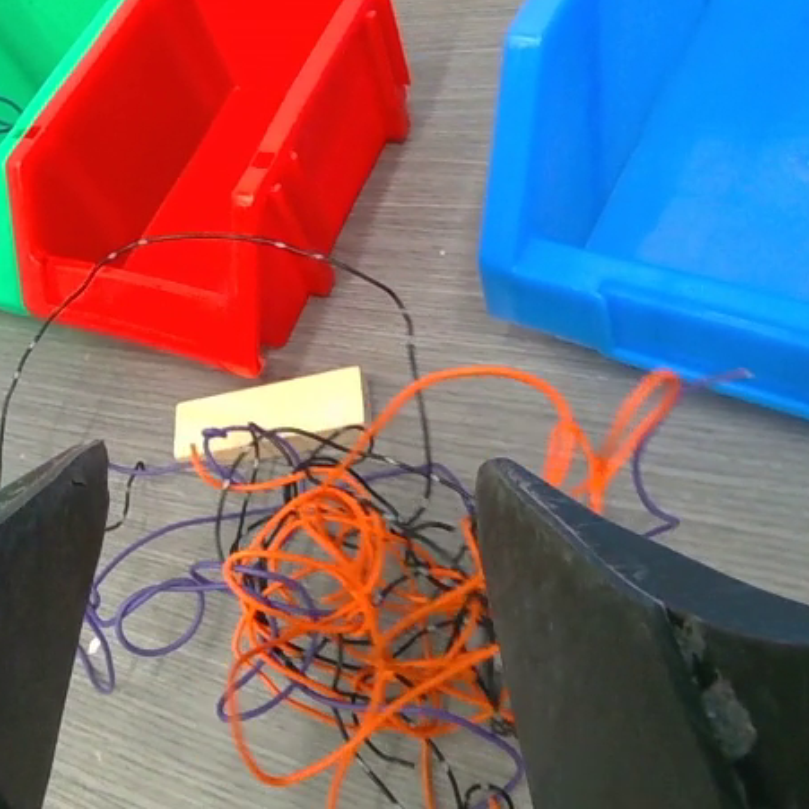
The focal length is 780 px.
If the red box at <223, 117> were slid sideways to the farther side edge of the photo, which edge would it reach, left or right?
=> right
In a horizontally flipped print of this photo, which half, right or left, should you tell a friend to check for the part of the red box at <223, 117>?
=> right
